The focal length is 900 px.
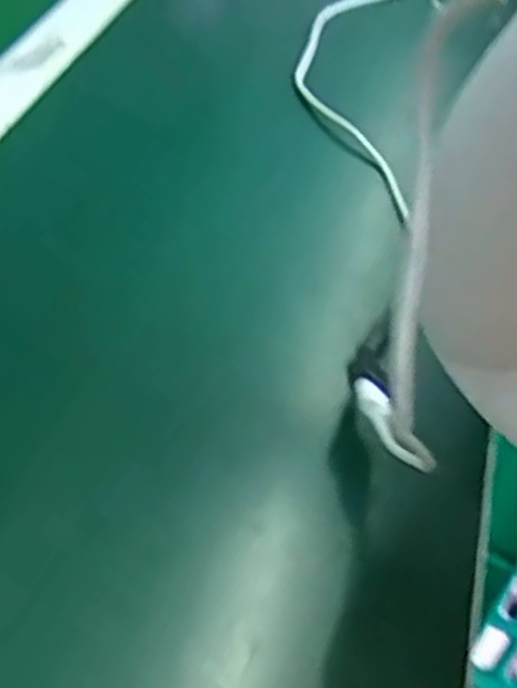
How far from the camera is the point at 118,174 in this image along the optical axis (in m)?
0.714

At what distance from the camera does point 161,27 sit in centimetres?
68.3

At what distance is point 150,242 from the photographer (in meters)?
0.725

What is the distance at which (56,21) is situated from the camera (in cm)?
62.0

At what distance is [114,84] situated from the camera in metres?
0.688

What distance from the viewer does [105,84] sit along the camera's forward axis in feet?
2.262

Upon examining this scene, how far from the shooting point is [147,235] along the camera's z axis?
724mm

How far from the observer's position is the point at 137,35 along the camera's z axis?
0.683m
